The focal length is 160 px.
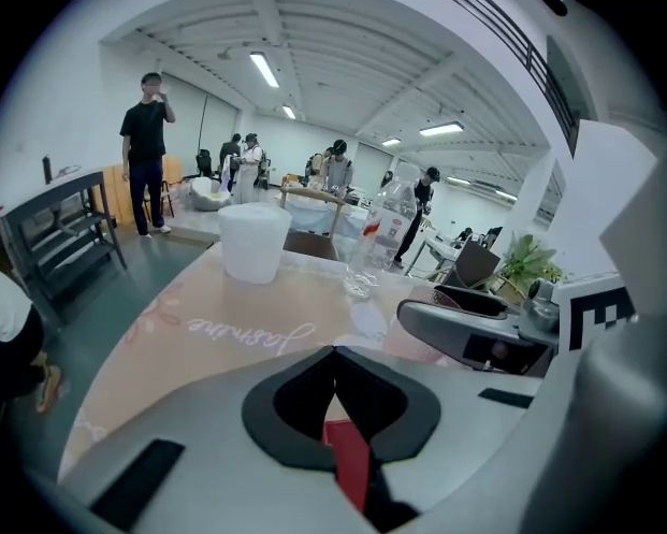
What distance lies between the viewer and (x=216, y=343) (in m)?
0.146

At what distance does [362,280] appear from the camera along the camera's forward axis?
10.41 inches

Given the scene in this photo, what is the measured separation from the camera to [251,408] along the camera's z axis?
43mm

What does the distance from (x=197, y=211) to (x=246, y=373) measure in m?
3.614

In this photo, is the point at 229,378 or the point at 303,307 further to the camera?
the point at 303,307

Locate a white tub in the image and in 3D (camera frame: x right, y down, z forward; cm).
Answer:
[254,243], at (-11.2, -3.3, 21.3)

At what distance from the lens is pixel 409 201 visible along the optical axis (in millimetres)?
203

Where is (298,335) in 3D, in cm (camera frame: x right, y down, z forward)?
(-4.4, 8.5, 18.9)

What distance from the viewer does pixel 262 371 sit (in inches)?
2.77

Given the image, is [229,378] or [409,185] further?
[409,185]

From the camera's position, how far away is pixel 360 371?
77mm

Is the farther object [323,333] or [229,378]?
[323,333]

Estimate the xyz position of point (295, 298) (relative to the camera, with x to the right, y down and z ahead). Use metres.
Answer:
(-0.058, 0.048, 0.241)

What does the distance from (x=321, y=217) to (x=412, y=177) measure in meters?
1.583

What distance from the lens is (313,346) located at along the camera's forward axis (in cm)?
18.2

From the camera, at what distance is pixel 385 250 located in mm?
230

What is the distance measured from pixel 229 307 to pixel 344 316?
6.40 inches

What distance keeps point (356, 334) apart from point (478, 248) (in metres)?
0.294

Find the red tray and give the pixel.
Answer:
(347,463)
